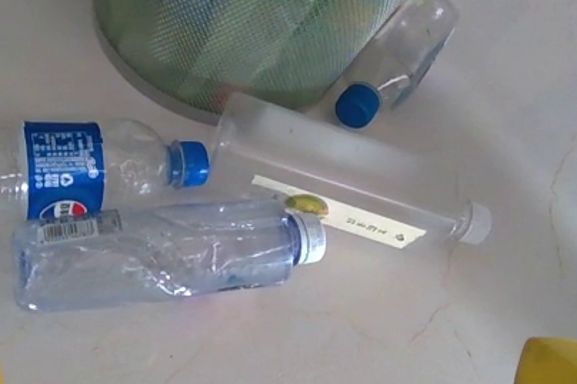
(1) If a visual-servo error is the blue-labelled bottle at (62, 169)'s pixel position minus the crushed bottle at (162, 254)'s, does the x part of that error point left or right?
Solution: left
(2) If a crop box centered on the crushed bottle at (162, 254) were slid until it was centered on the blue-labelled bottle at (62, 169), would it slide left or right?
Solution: left
